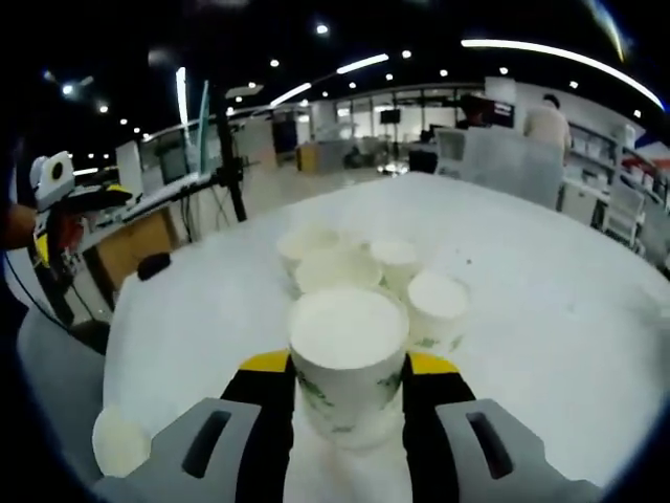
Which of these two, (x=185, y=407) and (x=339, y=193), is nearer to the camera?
(x=185, y=407)

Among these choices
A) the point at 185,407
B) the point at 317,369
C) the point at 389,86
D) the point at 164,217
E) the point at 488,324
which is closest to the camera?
the point at 317,369

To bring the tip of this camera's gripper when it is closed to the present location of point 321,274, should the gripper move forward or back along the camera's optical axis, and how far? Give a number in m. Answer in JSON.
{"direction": "forward", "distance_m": 0.057}

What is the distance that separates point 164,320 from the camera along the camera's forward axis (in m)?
0.240

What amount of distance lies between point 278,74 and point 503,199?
5.325 metres

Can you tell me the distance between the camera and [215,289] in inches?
11.96

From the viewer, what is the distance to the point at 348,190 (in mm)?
722

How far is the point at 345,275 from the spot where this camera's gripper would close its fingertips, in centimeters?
6.8

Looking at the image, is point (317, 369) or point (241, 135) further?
point (241, 135)

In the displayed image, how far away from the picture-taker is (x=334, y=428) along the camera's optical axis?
0.301 ft

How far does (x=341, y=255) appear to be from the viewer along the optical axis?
20.8 centimetres

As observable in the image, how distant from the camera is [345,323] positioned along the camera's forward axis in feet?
0.279

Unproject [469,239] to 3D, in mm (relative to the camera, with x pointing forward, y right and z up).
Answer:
(382, 241, 29)

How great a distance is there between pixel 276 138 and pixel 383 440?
6.353 m

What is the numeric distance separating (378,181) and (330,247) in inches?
26.04

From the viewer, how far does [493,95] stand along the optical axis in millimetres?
2862

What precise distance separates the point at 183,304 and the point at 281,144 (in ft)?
19.894

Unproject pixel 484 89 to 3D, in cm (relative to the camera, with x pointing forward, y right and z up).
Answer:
(311.4, 305.5, 362.8)

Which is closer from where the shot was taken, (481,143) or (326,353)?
(326,353)

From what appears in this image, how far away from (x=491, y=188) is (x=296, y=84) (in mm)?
5777

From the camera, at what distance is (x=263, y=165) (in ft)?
18.238

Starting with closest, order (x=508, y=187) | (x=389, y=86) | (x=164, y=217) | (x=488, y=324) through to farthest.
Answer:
(x=488, y=324)
(x=508, y=187)
(x=164, y=217)
(x=389, y=86)

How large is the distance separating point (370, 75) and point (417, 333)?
19.899 feet

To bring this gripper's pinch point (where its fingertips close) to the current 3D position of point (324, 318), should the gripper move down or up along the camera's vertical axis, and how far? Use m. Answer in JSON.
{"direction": "up", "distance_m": 0.029}

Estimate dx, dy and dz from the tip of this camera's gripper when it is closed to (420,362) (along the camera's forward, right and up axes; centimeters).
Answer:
(-3.6, 2.4, 0.5)

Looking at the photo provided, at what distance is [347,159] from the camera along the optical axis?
16.582ft

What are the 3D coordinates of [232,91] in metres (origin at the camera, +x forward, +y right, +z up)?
(3.618, -2.624, 3.792)
